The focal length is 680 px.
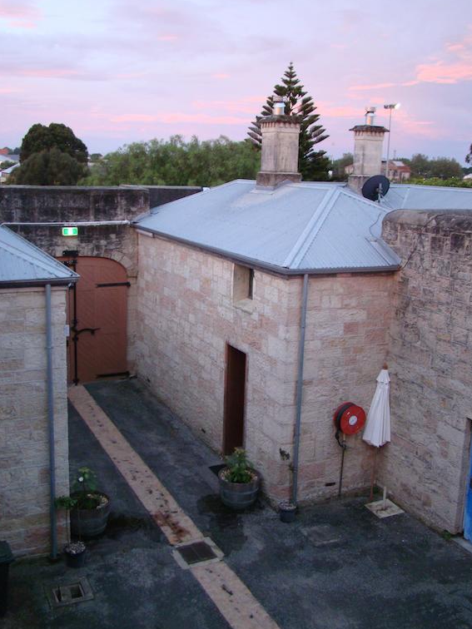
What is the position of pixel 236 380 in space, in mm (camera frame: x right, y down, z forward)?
(0, 1180, 12181)

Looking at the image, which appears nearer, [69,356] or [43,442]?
[43,442]

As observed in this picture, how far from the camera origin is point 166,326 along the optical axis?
14636mm

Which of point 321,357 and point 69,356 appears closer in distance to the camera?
point 321,357

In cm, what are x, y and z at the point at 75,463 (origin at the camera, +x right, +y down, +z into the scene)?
(-284, 263, 1208)

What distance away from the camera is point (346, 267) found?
399 inches

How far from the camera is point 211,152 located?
3702 cm

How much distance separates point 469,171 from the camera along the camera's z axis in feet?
243

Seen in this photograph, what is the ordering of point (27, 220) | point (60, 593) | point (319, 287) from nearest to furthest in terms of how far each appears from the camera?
point (60, 593) < point (319, 287) < point (27, 220)

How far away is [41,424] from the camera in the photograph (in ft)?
28.9

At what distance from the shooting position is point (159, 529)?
10045 millimetres

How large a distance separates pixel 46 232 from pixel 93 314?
218 cm

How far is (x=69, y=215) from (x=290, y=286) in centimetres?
746

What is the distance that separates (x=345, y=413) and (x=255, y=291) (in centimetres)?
234

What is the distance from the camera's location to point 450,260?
9.54 metres

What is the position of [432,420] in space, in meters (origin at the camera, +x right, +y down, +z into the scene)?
(2.88, 1.55, 10.00)

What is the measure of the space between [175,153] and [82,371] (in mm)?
23432

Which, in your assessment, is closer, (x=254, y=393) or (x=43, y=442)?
(x=43, y=442)

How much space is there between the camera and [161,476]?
1179cm

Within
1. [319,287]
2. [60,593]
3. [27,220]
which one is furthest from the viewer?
[27,220]

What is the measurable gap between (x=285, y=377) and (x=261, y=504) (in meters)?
2.22

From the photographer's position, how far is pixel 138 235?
15971mm

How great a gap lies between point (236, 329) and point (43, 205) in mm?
6245
